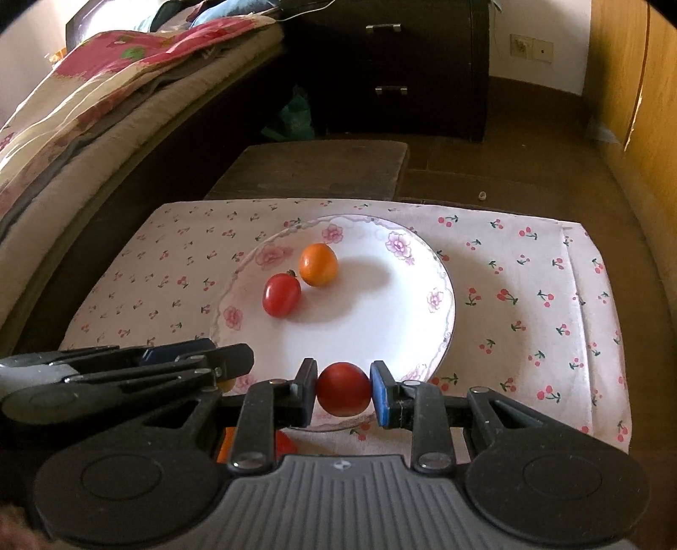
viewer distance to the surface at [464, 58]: 620 mm.
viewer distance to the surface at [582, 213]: 620 mm.
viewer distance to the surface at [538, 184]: 698 mm.
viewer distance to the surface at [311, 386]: 120 mm.
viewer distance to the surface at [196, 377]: 109 mm.
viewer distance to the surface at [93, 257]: 351 mm.
